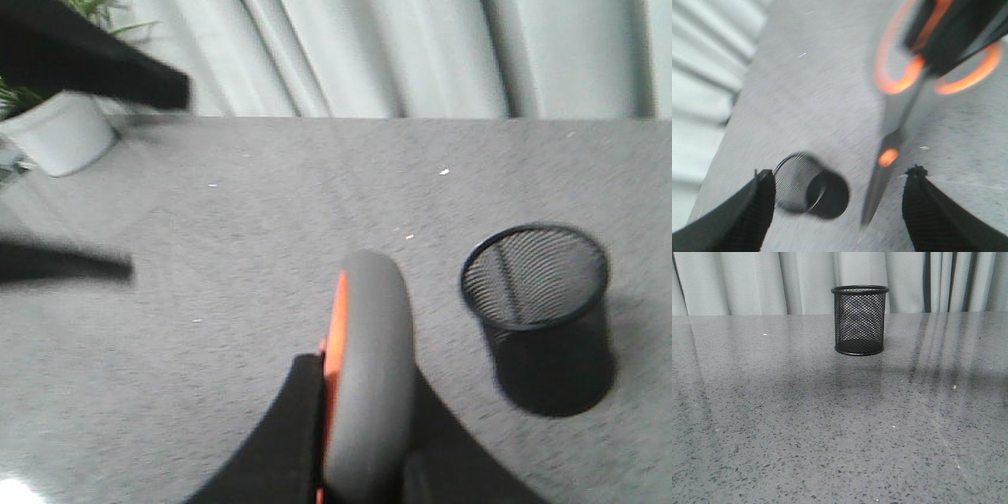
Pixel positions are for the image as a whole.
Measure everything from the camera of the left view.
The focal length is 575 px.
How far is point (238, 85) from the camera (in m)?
0.92
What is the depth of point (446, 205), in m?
0.59
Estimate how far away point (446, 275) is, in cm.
51.8
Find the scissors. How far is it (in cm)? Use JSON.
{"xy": [367, 309], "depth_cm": 8.2}
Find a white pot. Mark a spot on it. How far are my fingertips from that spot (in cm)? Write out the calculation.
Where the fingertips would meet: at (357, 394), depth: about 11.7 cm
White pot: at (56, 126), depth: about 100.0 cm
Ahead = object depth - fingertip depth = 100.0 - 11.7 = 88.3 cm
Right of the fingertips: about -51.3 cm
Down from the fingertips: about -22.2 cm
Total distance = sqrt(ahead^2 + right^2 + down^2) = sqrt(88.3^2 + (-51.3)^2 + (-22.2)^2) = 104.5 cm
